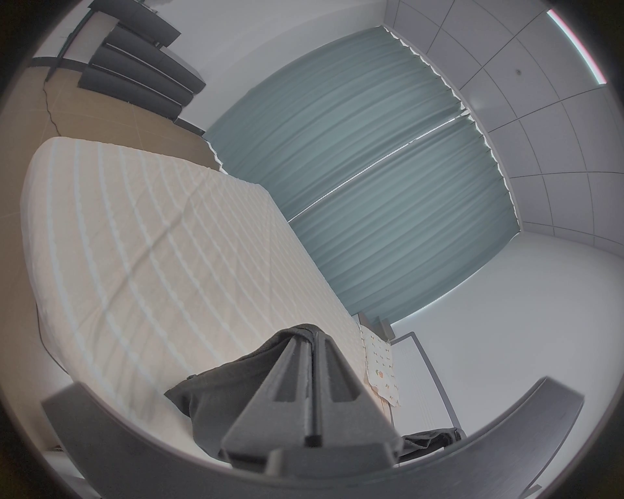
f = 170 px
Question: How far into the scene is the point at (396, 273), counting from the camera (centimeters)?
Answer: Somewhere near 172.4 cm.

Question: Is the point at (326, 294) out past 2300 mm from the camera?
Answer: no

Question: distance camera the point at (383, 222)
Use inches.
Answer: The point at (383, 222) sits about 64.2 in away.

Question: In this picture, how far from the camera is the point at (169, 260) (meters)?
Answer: About 0.346 m.

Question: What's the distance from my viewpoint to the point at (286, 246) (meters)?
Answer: Around 1.106 m.

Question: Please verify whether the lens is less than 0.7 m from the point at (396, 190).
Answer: no

